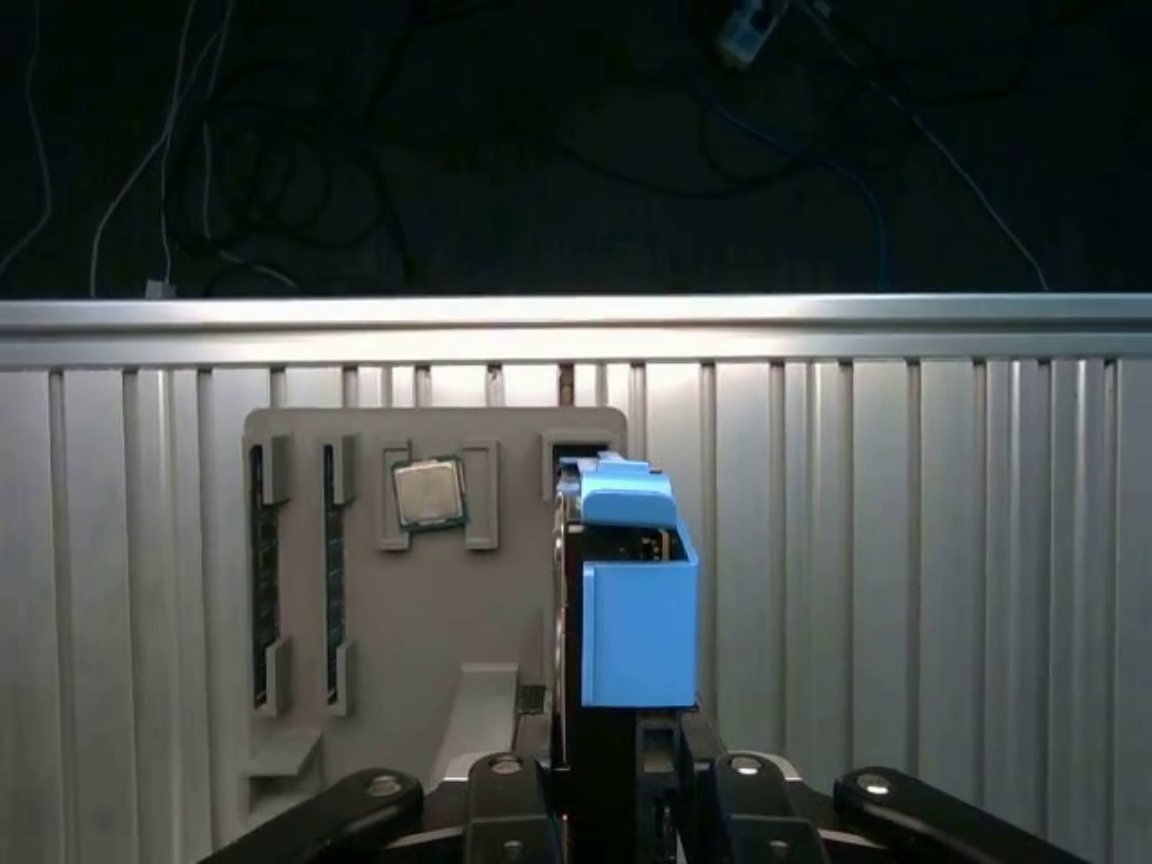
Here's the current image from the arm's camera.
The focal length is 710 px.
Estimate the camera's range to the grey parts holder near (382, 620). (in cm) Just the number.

39.1

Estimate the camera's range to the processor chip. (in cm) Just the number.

37.7

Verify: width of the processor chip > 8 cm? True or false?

False

